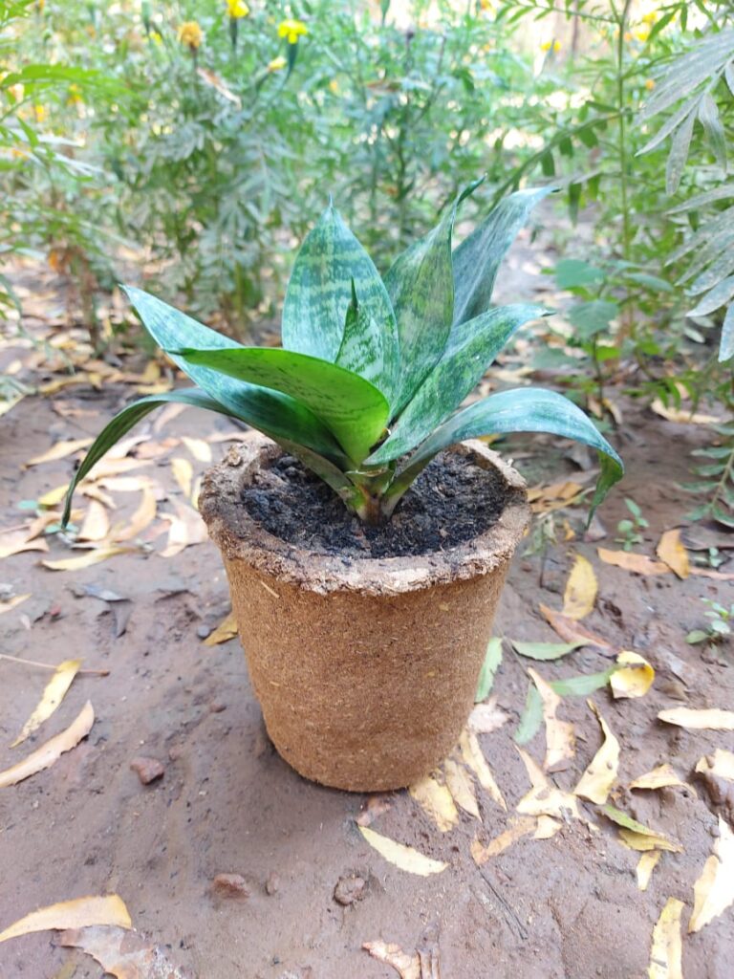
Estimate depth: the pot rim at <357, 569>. ~29.4 cm
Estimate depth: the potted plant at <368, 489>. ~32.3 cm
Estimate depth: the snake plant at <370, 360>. ~30.3 cm
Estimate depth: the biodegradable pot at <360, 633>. ~30.2 cm
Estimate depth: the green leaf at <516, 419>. ~29.5 cm
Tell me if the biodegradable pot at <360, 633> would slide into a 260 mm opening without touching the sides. yes
